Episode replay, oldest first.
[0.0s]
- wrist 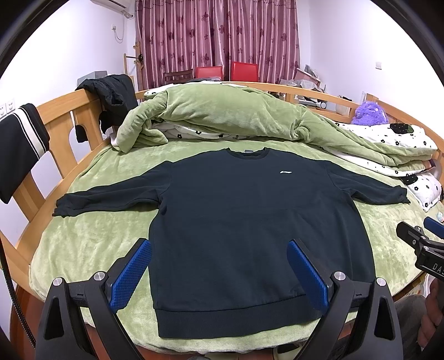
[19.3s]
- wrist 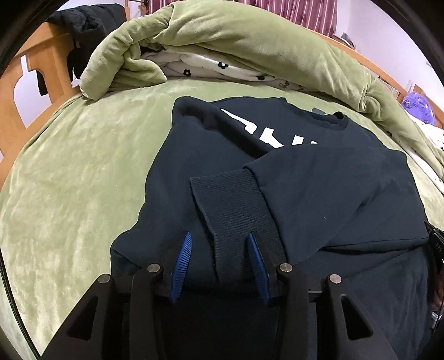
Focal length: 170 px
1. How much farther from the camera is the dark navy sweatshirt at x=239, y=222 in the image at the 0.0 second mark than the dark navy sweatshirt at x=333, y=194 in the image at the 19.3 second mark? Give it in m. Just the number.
0.251
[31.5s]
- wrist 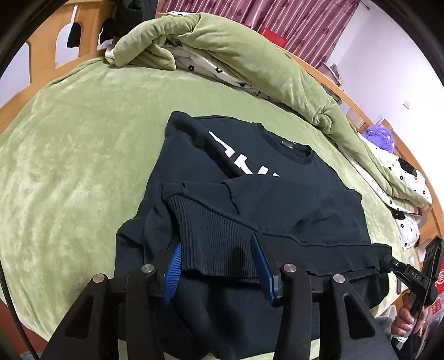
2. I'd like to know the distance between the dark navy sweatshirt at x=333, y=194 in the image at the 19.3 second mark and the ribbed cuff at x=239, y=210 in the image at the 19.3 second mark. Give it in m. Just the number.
0.091
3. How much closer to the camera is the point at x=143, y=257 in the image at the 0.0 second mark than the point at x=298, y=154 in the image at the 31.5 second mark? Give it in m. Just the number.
0.301
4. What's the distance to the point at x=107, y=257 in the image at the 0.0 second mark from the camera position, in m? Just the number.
0.308
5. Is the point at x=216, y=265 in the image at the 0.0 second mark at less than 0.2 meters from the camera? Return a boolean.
false
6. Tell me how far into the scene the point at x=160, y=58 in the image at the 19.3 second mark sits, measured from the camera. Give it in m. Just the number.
0.367
